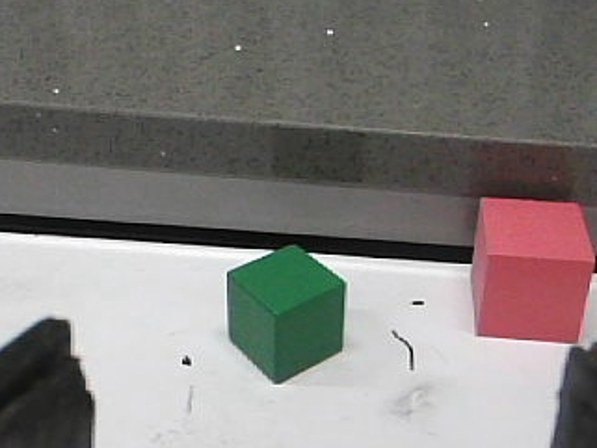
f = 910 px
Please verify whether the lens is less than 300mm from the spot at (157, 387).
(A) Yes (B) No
B
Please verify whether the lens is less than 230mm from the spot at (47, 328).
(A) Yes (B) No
A
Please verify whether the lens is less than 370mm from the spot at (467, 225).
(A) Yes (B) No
B
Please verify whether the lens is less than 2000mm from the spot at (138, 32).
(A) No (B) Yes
B
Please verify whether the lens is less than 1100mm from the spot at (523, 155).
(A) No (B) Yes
B
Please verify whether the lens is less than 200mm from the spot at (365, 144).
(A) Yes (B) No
B
